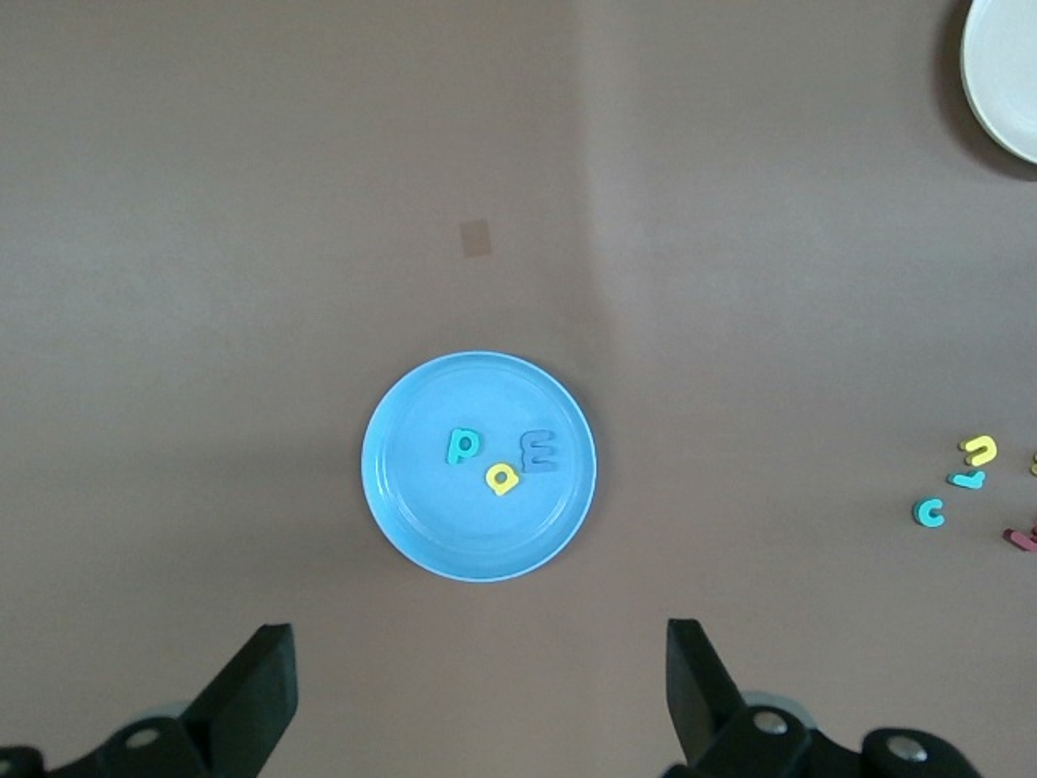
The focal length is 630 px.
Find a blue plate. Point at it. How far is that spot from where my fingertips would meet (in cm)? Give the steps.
Where the fingertips would meet: at (484, 633), depth ≈ 16.4 cm
Blue plate: at (477, 462), depth ≈ 54.7 cm
Forward = object depth - fingertip depth = 54.7 - 16.4 = 38.3 cm
Right of the fingertips ≈ -3.0 cm
Down from the fingertips ≈ -0.4 cm
Total distance = √(forward² + right² + down²) = √(38.3² + (-3.0)² + (-0.4)²) = 38.4 cm
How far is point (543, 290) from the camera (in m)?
0.539
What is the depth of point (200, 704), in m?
0.116
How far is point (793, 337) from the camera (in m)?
0.539
